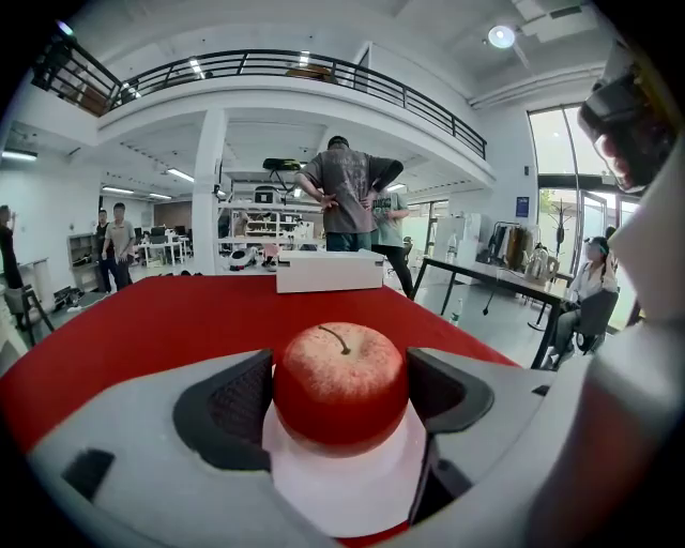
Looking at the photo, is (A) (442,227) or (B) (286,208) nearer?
(B) (286,208)

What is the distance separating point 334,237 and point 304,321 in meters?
0.95

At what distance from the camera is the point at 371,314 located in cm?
27.5

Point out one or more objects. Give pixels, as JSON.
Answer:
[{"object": "apple", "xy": [339, 391]}, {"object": "plate", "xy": [343, 491]}]

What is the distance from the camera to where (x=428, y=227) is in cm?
526.5

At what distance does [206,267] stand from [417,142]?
3.45 meters

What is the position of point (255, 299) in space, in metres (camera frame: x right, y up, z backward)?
(-0.173, -0.055, -0.295)

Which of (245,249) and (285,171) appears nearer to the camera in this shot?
(285,171)

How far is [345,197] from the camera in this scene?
104.1cm

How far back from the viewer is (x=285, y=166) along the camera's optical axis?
1.63 meters

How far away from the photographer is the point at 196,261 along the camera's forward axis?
1.56m

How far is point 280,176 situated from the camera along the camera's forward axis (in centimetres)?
181.1

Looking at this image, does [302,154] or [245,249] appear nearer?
[245,249]

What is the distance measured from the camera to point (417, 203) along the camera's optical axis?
5461mm

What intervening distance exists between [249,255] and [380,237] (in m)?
1.78

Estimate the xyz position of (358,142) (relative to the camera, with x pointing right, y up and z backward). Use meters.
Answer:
(0.277, 2.333, -2.463)

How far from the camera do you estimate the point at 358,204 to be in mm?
1067

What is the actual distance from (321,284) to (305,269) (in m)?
0.05
